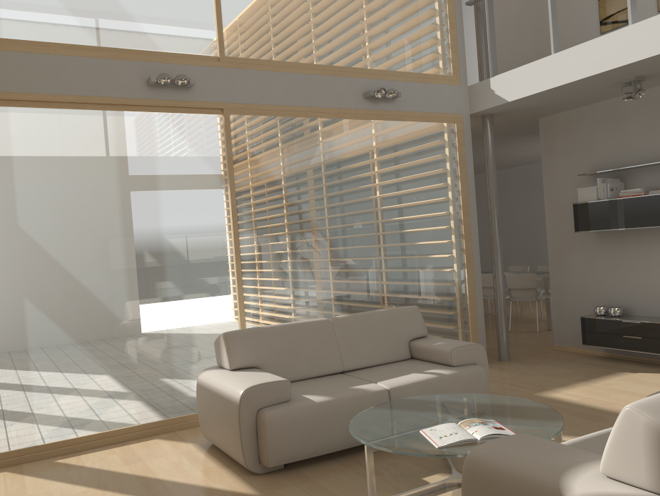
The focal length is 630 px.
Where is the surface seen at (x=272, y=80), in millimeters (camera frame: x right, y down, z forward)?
(-510, -1496, 5686)

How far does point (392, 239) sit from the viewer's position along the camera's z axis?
626 centimetres

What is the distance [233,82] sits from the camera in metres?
5.51

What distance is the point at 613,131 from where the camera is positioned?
21.4ft

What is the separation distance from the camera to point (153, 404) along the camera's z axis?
5.11m

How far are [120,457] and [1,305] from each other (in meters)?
1.40

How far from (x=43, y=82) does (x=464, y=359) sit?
149 inches

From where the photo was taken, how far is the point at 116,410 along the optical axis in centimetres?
498

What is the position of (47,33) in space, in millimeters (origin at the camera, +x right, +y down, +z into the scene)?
(-2131, -1617, 4824)

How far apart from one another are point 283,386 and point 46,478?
1740 mm

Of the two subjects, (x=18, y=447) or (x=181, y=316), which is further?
(x=181, y=316)

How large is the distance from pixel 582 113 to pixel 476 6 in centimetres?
164

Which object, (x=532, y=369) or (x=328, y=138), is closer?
(x=328, y=138)

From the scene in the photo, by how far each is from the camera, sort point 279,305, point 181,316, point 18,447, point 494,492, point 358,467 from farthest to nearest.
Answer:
point 279,305 > point 181,316 > point 18,447 > point 358,467 > point 494,492

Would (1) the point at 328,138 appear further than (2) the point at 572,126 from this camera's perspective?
No

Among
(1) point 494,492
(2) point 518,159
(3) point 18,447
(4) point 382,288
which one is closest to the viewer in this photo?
(1) point 494,492

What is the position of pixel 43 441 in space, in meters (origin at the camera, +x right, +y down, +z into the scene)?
(-2.13, 1.43, 4.72)

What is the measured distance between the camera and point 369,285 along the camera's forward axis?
20.1ft

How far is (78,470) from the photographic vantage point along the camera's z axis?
4.36 m

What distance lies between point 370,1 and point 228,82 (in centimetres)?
177

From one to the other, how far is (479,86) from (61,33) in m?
4.03

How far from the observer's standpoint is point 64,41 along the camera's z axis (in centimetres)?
488

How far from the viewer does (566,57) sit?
5.66 metres
